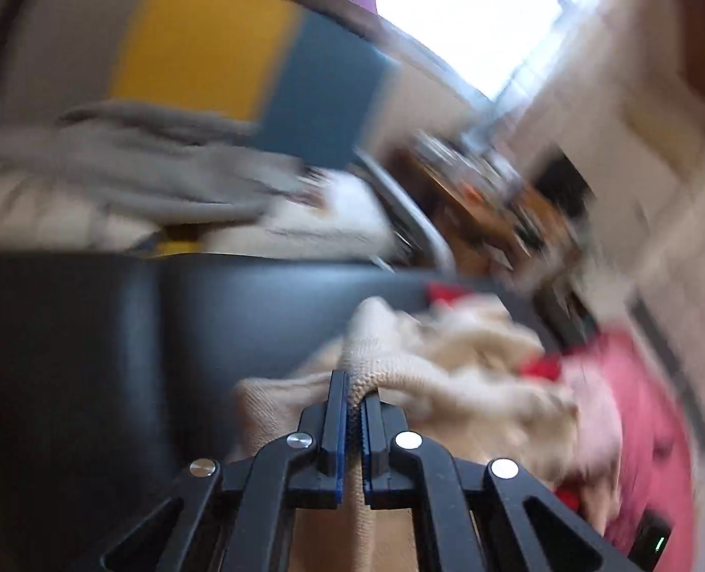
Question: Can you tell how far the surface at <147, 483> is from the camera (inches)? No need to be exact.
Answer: 5

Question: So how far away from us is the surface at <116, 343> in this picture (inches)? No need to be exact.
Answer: 7

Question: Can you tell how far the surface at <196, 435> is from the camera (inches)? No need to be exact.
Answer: 7

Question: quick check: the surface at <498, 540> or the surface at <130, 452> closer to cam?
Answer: surface at <498, 540>

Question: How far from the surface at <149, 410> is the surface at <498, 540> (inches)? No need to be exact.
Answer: 8

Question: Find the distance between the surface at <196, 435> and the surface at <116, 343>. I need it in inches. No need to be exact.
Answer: 4

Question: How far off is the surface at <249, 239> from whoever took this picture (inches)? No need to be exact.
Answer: 12

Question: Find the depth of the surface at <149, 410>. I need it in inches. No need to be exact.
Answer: 6

